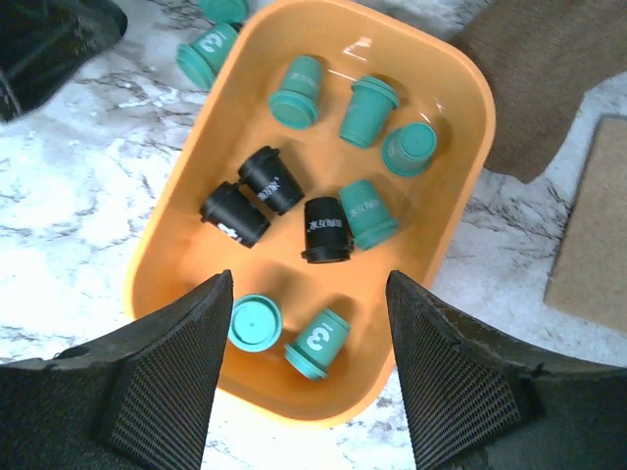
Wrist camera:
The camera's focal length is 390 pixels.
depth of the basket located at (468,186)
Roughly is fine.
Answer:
22 cm.
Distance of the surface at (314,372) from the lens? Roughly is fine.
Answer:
Maybe 25 cm.
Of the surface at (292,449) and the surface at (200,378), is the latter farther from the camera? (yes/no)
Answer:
No
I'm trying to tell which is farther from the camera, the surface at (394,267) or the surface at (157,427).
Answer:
My answer is the surface at (394,267).
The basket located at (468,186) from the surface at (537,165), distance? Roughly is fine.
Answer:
My estimate is 9 cm.
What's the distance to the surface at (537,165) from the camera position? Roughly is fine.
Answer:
28 cm or so.
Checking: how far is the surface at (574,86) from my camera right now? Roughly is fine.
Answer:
24 cm from the camera.
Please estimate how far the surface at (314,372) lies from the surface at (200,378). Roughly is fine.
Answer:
Close to 15 cm.
